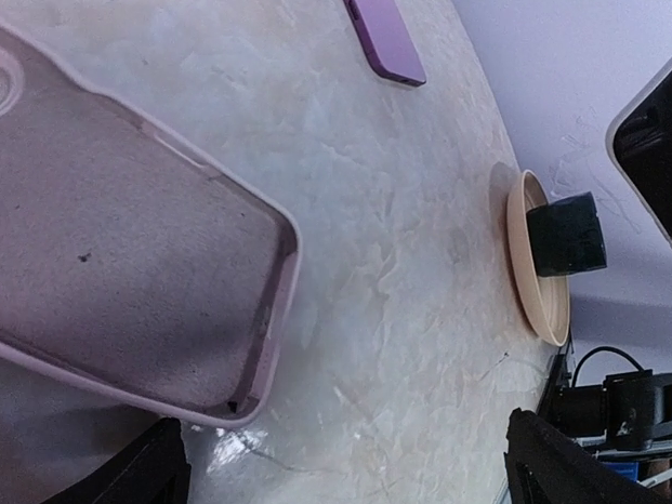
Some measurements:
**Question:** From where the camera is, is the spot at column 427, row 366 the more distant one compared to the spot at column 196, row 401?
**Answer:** yes

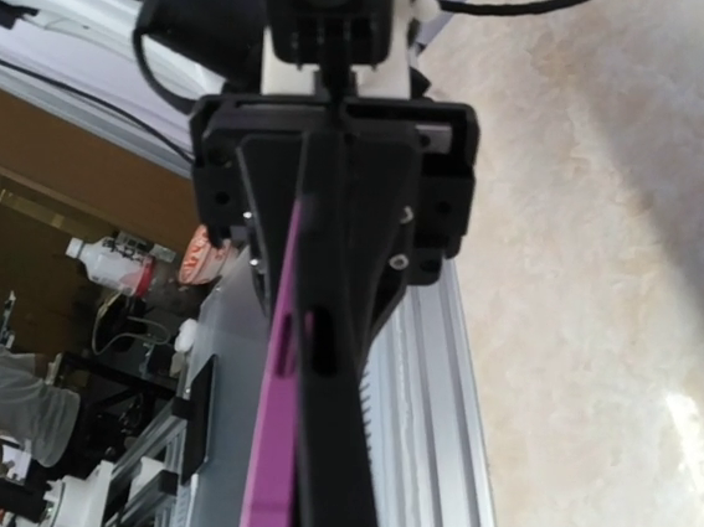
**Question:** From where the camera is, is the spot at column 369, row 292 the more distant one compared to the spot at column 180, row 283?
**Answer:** no

